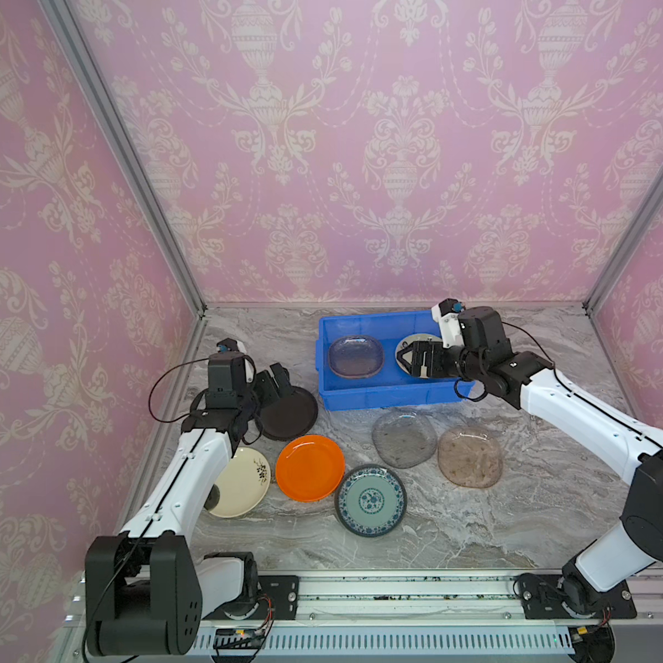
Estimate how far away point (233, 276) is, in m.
1.201
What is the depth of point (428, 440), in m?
0.950
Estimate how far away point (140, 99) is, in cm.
83.4
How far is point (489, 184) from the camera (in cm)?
97.3
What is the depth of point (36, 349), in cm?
68.3
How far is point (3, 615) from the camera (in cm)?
62.4
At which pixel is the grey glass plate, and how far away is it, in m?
(403, 439), 0.957 m
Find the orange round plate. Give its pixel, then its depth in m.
(310, 468), 0.906 m
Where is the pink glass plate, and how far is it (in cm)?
(353, 357), 109.1 cm
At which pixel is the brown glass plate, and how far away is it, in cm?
(468, 458), 93.1 cm
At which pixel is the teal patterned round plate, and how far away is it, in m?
(371, 501), 0.866 m
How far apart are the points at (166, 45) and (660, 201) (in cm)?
109.6
